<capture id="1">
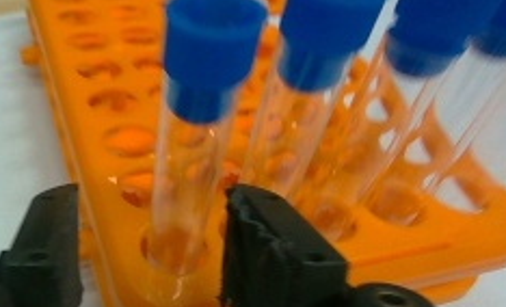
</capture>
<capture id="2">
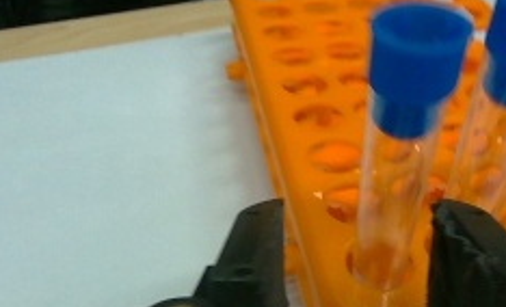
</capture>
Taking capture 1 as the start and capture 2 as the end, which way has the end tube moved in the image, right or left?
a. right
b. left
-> a.
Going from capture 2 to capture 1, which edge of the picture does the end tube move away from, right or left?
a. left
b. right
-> b.
